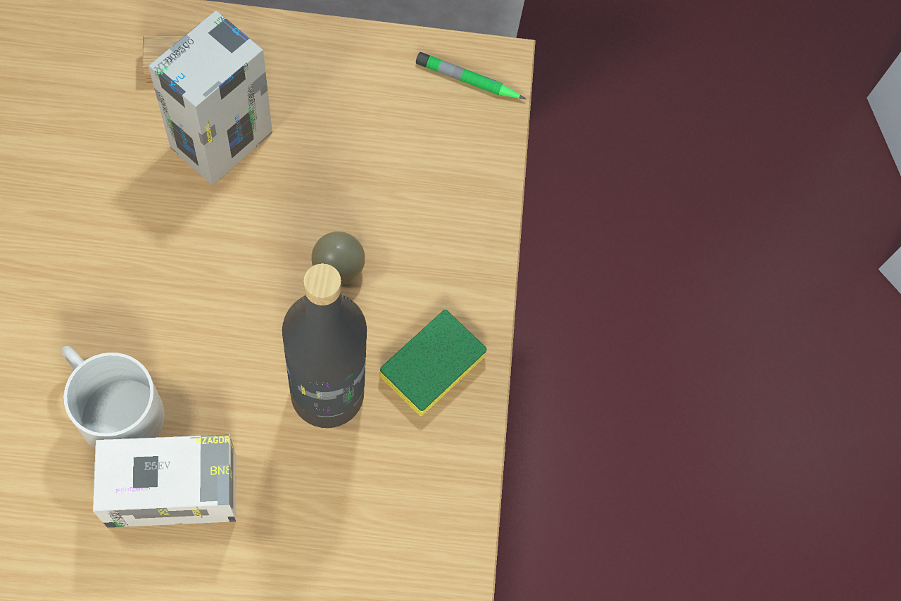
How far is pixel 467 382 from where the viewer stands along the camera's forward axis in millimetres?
1304

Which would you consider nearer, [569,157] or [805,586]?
[805,586]

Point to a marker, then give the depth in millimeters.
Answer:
[465, 75], 1428 millimeters

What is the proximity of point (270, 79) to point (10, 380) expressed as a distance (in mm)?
442

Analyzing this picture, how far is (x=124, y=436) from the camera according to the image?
1.187 metres

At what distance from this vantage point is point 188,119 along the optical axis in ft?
4.121

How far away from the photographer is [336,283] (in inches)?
39.76

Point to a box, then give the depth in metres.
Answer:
(213, 96), 1.226 metres

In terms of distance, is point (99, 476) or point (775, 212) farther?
point (775, 212)

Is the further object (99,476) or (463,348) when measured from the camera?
(463,348)

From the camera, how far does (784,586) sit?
2.017 metres

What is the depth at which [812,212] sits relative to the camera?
7.473 ft

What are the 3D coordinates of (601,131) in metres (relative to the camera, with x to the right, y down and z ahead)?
(0.280, -0.313, 2.307)

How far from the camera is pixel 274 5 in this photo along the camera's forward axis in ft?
6.354

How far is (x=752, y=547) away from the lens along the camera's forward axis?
2037mm

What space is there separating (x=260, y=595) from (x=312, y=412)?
18.4cm

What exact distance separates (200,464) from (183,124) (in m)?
0.355

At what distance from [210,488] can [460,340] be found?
0.301m

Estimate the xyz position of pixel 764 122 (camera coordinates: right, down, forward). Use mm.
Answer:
(592, -335, 2342)
